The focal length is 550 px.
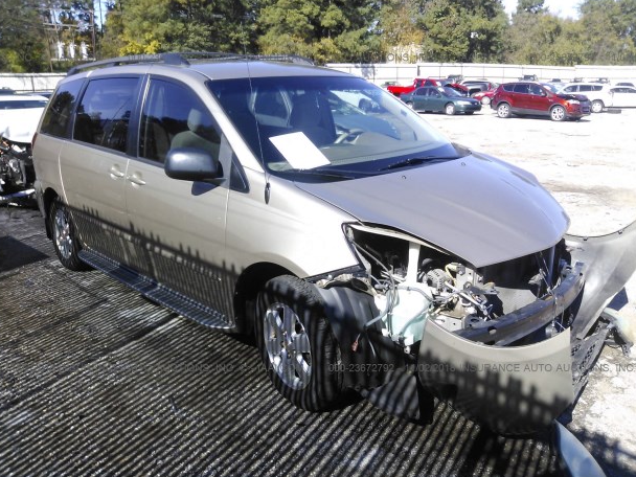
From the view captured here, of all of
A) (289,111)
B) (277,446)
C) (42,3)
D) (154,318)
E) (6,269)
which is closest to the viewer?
(277,446)

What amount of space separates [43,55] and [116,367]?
52.6m

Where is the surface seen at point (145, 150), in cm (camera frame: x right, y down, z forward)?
(-120, -62, 387)

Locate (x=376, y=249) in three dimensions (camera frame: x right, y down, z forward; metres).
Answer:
(0.30, 0.06, 2.81)

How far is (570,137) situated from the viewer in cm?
1666

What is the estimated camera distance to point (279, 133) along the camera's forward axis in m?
3.38

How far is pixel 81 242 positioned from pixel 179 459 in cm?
281

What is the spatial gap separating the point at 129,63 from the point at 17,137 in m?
4.72

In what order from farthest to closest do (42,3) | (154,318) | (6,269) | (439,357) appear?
1. (42,3)
2. (6,269)
3. (154,318)
4. (439,357)

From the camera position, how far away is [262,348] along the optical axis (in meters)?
3.25

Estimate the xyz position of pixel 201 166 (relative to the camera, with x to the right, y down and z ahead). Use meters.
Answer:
(-0.66, -0.41, 3.14)

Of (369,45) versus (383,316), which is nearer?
(383,316)

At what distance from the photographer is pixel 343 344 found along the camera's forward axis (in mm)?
2658

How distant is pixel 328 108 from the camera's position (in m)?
3.84

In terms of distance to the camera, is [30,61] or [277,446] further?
[30,61]

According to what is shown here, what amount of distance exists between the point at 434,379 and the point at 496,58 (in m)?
68.1

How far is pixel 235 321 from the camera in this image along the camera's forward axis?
3.37 m

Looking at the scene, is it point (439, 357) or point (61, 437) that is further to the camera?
point (61, 437)

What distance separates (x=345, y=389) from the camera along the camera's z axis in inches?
113

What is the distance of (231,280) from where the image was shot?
3.30 m

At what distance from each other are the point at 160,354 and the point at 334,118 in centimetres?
200

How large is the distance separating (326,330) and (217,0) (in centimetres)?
4513

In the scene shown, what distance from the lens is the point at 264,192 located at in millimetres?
3050
